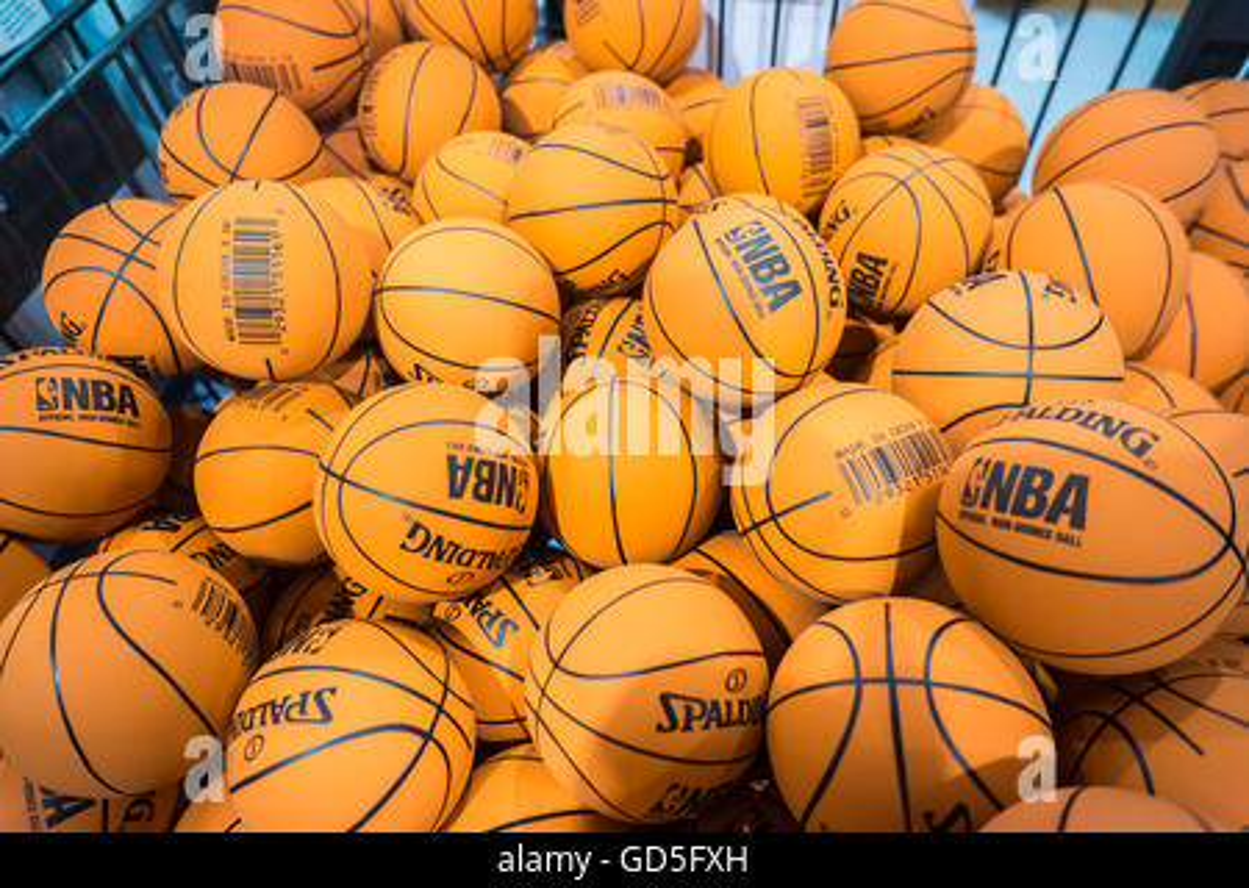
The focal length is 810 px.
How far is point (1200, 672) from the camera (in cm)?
17.9
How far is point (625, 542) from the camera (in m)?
0.22
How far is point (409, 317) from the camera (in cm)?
23.1
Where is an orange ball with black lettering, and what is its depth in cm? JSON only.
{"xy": [648, 692], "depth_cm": 17.6}
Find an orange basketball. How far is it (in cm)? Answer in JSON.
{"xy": [1081, 539], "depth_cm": 16.2}
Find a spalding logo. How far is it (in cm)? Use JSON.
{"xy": [1094, 425], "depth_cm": 17.1}
